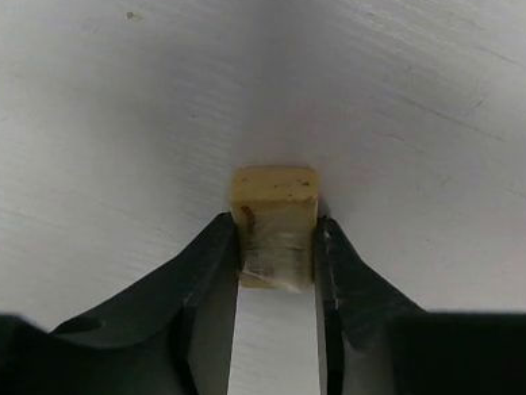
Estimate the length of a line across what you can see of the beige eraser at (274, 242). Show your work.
Real span ≈ 3.5 cm
Edges: (274, 165), (274, 287)
Apparent span = 287 − 165 = 122 px
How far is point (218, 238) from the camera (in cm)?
12.2
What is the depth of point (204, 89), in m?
0.13
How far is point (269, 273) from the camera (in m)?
0.15
